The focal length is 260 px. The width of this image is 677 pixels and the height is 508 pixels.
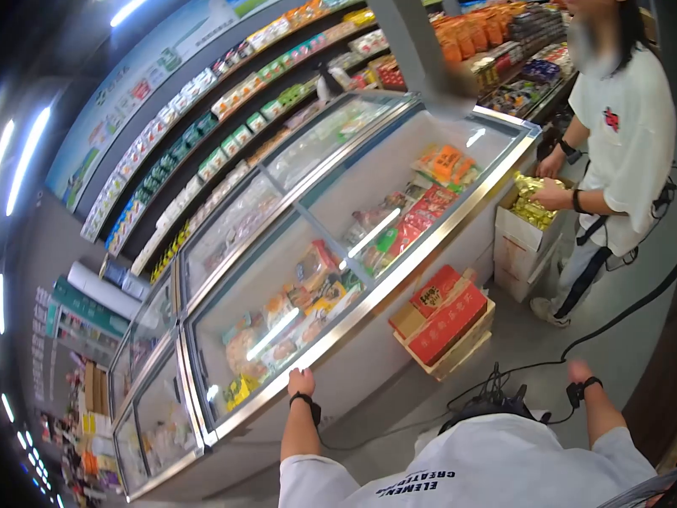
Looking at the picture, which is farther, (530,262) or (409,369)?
(409,369)

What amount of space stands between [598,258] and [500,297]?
761mm

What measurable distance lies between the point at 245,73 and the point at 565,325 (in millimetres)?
3726

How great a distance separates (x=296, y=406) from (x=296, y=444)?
0.142m

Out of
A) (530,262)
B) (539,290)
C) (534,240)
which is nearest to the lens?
(534,240)

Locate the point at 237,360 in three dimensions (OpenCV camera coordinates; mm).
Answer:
(-519, 529, 1162)

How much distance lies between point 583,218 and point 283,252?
5.247 ft

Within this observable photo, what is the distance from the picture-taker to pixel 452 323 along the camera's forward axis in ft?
2.383

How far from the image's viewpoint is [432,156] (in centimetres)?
132.9

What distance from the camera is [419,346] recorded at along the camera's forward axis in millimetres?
733

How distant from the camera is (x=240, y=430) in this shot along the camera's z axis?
0.847m

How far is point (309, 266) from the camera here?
133.6cm

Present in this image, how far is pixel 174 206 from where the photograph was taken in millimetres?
2947

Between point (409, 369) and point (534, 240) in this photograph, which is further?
point (409, 369)

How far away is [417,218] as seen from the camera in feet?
4.246

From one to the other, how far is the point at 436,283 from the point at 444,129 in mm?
882

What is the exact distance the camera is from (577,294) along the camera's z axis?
0.687 metres

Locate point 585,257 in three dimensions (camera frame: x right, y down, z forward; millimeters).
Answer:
(785, 6, 550)

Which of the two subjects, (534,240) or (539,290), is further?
(539,290)

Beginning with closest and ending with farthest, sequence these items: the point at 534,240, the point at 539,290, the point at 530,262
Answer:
1. the point at 534,240
2. the point at 530,262
3. the point at 539,290

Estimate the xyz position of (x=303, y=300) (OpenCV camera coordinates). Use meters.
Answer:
(-0.186, 0.242, 1.352)

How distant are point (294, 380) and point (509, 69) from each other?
2.103m

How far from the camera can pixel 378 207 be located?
1363 mm
